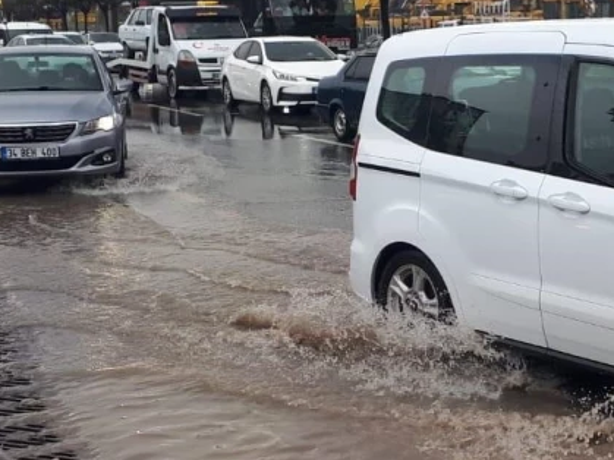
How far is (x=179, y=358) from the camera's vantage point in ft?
25.2

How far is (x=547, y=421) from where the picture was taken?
20.1 ft

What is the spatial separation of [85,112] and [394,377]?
347 inches

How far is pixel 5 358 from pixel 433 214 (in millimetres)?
2583

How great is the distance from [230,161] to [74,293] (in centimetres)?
824

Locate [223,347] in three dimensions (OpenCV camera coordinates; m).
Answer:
(-0.45, 0.64, 7.87)

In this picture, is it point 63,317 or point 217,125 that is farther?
point 217,125

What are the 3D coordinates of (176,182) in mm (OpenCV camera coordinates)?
(-1381, -510, 15624)

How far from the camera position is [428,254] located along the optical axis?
22.6 ft

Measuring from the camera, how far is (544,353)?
6358mm

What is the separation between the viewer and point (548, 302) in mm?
6180

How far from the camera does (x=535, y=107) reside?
6379mm

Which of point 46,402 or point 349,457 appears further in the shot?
point 46,402

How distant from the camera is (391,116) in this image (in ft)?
24.1

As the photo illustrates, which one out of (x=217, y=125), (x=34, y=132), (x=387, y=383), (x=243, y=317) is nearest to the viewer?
(x=387, y=383)

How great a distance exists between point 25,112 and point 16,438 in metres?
8.99

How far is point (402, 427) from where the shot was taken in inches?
246

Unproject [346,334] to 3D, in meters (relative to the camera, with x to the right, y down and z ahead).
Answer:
(0.21, 0.56, 7.71)

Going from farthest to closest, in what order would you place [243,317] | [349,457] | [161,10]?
[161,10] > [243,317] > [349,457]

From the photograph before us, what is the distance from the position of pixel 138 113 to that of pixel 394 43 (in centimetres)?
2065

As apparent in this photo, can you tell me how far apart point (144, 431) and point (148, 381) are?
0.84m

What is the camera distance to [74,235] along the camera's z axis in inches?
480

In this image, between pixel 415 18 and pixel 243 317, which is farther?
pixel 415 18
